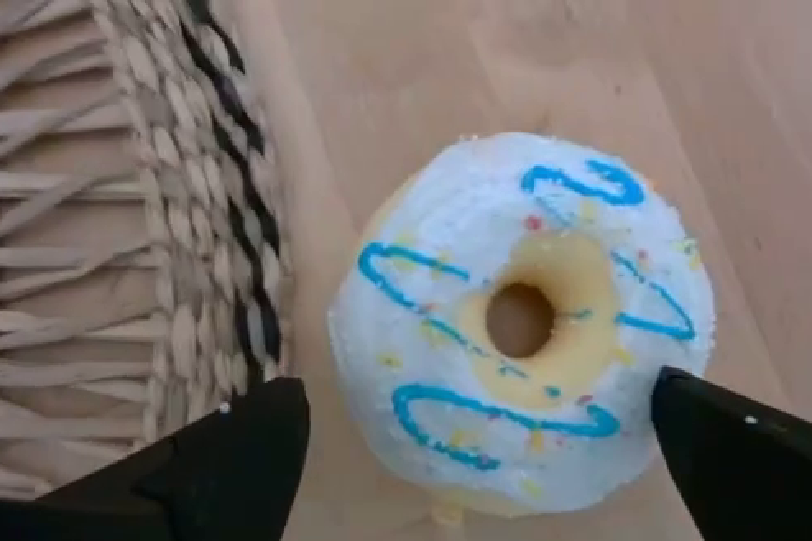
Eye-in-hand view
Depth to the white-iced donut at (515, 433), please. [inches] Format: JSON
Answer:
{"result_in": 3.8}
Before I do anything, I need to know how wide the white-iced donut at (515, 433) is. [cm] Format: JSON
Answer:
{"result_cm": 6.3}
